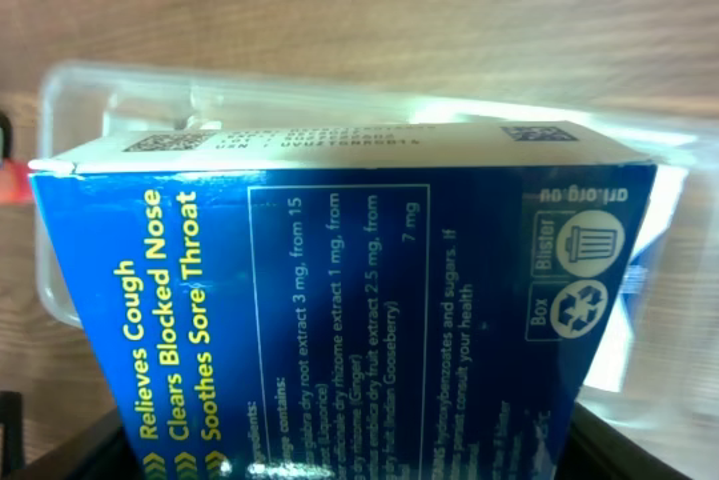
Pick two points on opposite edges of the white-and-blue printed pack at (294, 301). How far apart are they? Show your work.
Physical size ≈ 7.6 cm
Endpoints: (73, 301), (613, 301)
Size in the image = 613 − 73 = 540 px
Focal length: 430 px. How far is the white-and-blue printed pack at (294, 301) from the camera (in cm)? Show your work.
Depth = focal length × physical size ÷ size in the image = 430 × 7.6 ÷ 540 = 6.1 cm
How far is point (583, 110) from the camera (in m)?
0.238
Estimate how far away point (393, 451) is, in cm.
6.9
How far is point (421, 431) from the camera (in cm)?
6.8
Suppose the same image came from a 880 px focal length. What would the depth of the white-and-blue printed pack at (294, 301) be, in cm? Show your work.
Depth = focal length × physical size ÷ size in the image = 880 × 7.6 ÷ 540 = 12.4 cm
